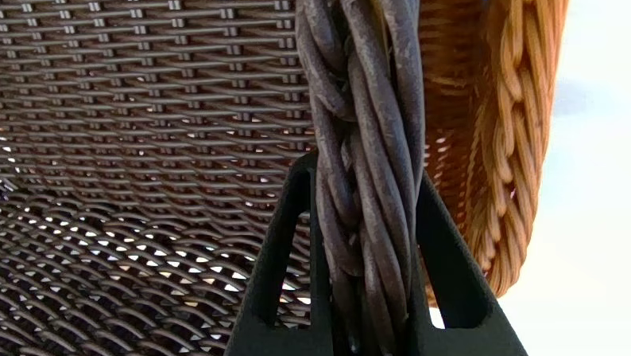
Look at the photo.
- Find the depth of the spot at pixel (175, 131). No need to be exact.
- 27 cm.
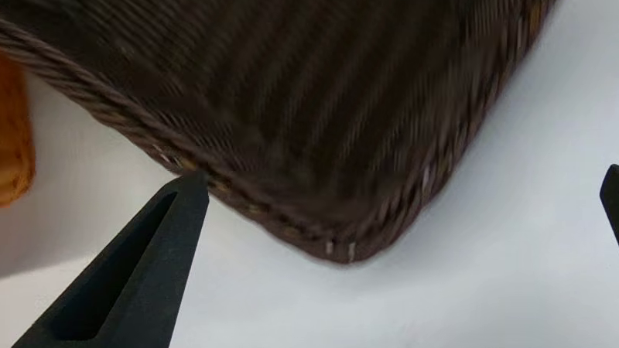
- Find the depth of the dark brown basket near (295, 70). No need to be exact.
- 31 cm.
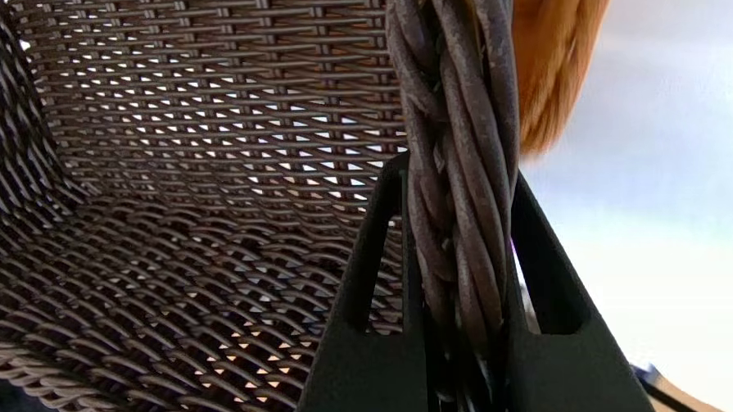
- Find the depth of the spot at pixel (630, 80). No need to be exact.
- 28 cm.
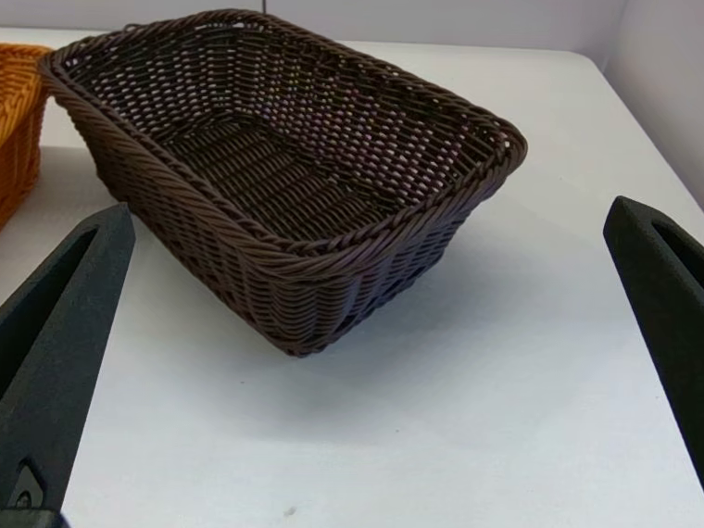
- Find the depth of the dark brown basket near (283, 171). No need to be exact.
- 44 cm.
